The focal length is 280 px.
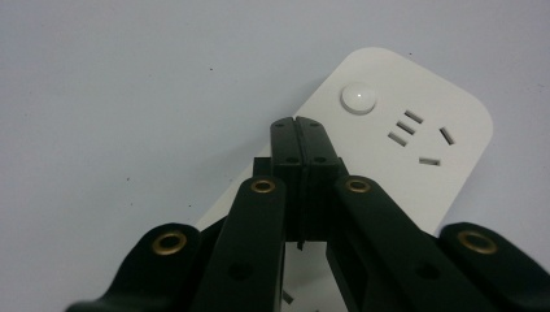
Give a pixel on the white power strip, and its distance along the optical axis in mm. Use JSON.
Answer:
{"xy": [389, 156], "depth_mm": 110}

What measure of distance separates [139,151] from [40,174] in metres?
0.05

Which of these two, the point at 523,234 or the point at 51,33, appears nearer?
the point at 523,234

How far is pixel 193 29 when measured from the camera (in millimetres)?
183

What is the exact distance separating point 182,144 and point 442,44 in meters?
0.16

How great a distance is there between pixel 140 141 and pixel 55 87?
0.235 feet

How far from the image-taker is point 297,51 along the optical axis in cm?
17.2

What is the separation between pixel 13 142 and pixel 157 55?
93 millimetres

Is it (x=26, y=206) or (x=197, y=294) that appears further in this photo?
(x=26, y=206)

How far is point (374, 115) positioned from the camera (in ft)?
0.39

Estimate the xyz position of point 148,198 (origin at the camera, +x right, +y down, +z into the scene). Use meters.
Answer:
(-0.063, 0.021, 0.139)

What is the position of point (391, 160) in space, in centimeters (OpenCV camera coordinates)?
(4.5, 0.2, 11.0)

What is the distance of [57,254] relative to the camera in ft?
0.43

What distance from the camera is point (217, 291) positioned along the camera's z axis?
47 mm

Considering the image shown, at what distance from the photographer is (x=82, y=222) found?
13.6 cm

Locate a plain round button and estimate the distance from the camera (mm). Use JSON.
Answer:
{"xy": [358, 98], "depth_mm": 120}

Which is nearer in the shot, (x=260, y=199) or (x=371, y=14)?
(x=260, y=199)

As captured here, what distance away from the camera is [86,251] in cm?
13.0

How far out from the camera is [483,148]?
0.11m
